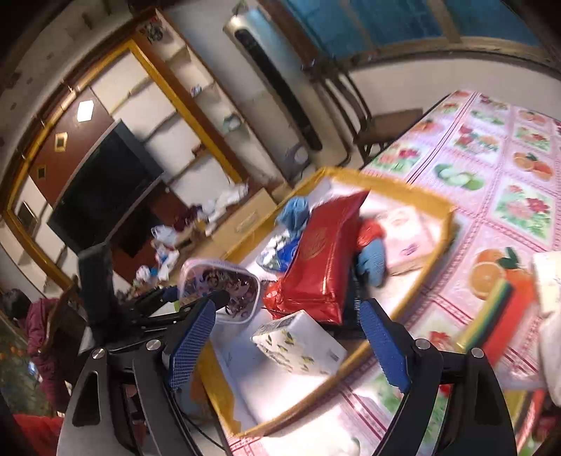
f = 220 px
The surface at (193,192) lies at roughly 189 centimeters from the camera.
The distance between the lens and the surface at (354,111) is 109 centimeters.
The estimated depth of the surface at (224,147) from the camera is 177 centimeters.
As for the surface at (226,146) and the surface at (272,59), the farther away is the surface at (226,146).
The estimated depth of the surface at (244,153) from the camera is 193 centimeters.
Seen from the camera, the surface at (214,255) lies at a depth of 173 centimeters.
